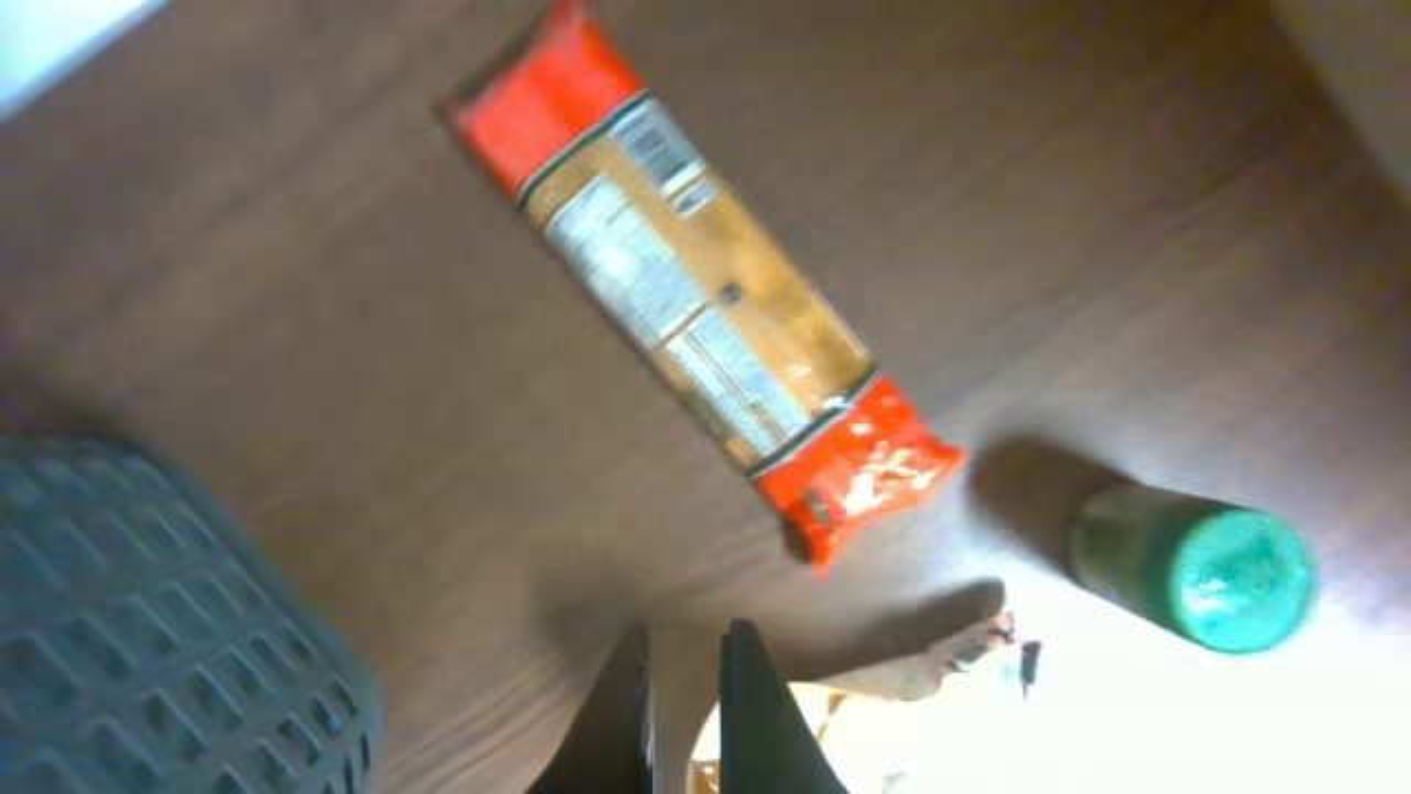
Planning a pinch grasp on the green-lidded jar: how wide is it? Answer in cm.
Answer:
About 6.1cm across.
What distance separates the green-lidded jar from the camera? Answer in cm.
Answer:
Its depth is about 30.7cm.
